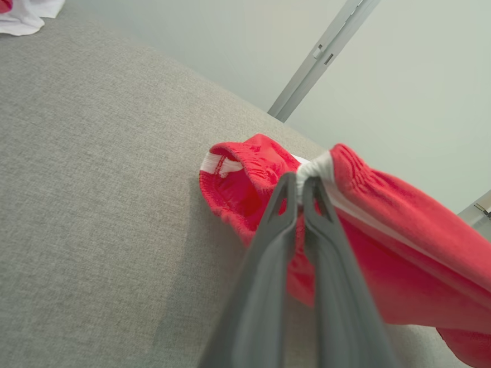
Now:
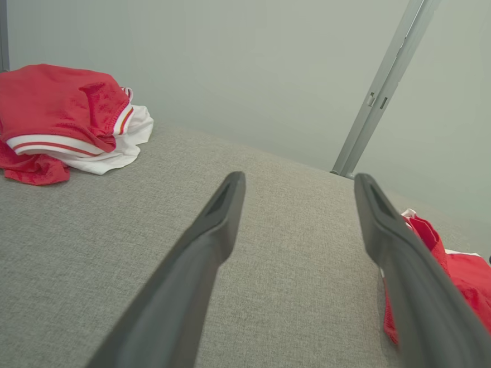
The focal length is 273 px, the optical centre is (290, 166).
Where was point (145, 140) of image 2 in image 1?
[52, 15]
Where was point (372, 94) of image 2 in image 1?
[320, 47]
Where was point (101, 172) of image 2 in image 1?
out of view
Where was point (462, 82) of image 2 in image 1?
[399, 58]
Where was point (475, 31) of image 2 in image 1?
[423, 12]
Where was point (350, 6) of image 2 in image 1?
out of view
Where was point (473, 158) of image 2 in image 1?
[390, 131]
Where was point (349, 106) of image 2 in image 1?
[294, 53]
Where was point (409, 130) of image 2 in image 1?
[344, 92]
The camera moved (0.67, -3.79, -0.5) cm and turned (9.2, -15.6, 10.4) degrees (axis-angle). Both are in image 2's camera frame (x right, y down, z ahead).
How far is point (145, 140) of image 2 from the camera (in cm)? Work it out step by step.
In image 1: (52, 15)
Lens distortion: too large to triangulate
Depth ~ 39.4 cm
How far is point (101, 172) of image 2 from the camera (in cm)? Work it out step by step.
In image 1: out of view, so can't triangulate
Depth ~ 30.0 cm
